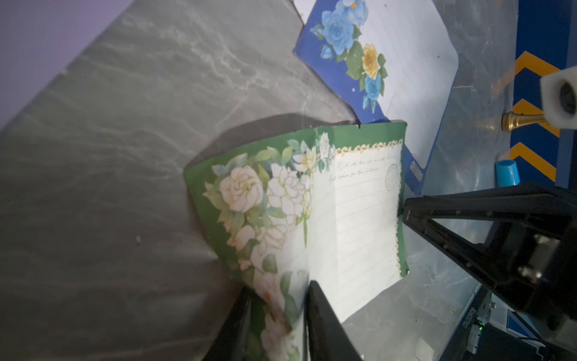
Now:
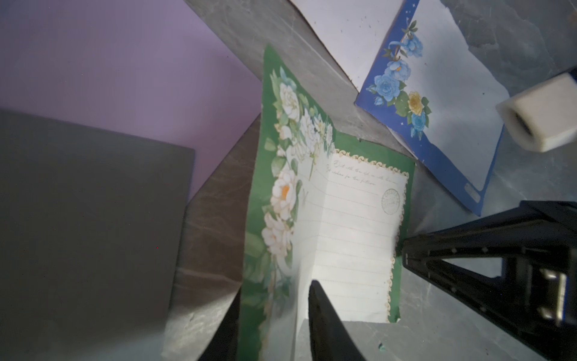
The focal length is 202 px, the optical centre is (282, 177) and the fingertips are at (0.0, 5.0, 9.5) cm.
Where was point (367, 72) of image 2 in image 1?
[313, 2]
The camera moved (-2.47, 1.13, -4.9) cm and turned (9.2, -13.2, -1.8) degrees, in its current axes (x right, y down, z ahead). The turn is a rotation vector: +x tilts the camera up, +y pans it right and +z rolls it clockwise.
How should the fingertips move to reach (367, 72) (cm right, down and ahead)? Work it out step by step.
Same point in image 1: (313, 2)
Lens distortion: small
Without the rotation = (313, 2) rotated by (-9.2, 13.2, 1.8) degrees = (361, 45)
Disparity in y = 45 − 72 = -27 px
Pixels from centre = 45 − 177 = -132 px
Depth = (focal length × move down − pixels from centre × move ahead) / disparity = (202 × 1.13 − (-132) × (-4.9)) / (-27) = (228.26 − 646.8) / (-27) = -418.54 / (-27) = 15.5 cm
Right of the camera ≈ 6.6 cm
Down from the camera ≈ -7.5 cm
From the fingertips = (right, down, depth) − fingertips = (6.6, -7.5, 15.5) − (0.0, 5.0, 9.5) = (6.6, -12.5, 6.0) cm
Would closing now pinch that exact spot? no
